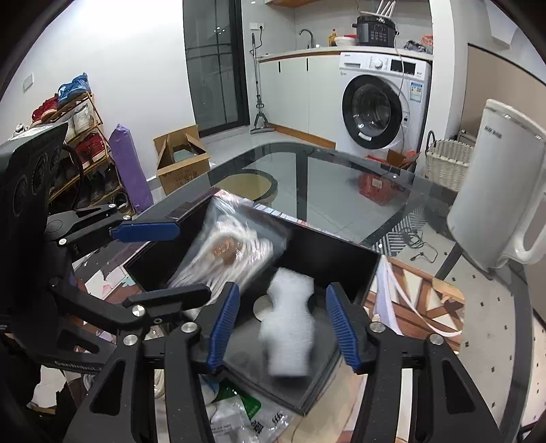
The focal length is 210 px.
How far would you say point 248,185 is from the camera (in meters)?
0.471

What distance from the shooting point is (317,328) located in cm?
17.3

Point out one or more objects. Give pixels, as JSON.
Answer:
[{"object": "table", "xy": [341, 191]}]

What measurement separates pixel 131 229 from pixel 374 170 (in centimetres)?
45.4

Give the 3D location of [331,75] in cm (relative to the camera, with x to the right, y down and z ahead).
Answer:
(35.5, -117.7, 116.5)

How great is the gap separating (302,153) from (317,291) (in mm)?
427

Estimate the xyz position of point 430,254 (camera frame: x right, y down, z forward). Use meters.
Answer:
(0.202, 0.025, 0.234)

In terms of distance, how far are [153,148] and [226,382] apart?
1.535 metres

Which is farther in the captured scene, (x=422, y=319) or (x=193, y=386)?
(x=422, y=319)

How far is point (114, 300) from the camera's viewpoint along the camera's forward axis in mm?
193

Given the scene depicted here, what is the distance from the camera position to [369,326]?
0.075 meters

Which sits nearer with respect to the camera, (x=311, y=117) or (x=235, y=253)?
(x=235, y=253)

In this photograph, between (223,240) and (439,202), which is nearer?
(223,240)

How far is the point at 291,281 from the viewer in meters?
0.182

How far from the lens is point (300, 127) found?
1.776 m

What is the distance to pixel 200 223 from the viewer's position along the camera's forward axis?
0.203 metres

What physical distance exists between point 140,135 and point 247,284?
1485 millimetres

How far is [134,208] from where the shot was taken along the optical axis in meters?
1.047
